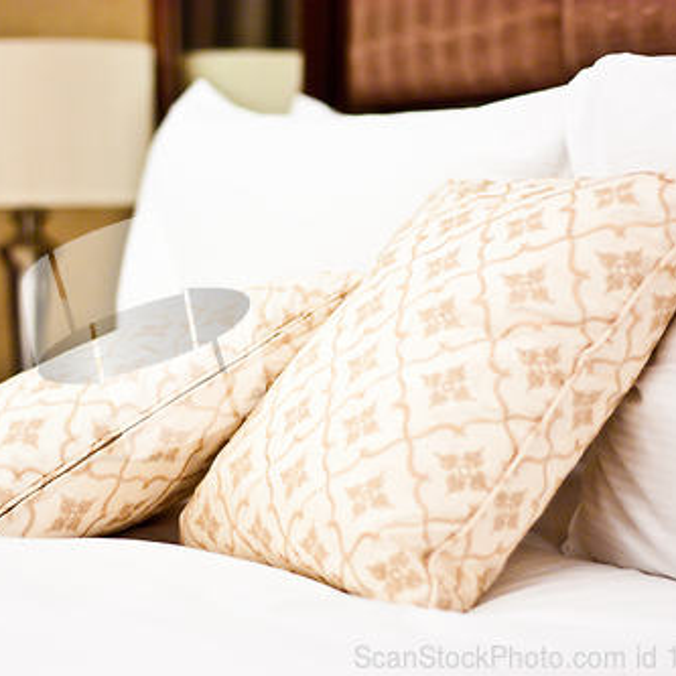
Weighing the decorative pillow seen at (457, 384) against the white pillow seen at (309, 183) for camera distance, the nearer is the decorative pillow.
The camera's distance to the table lamp comes out to 160 cm.
The lamp base is at a depth of 190 cm.
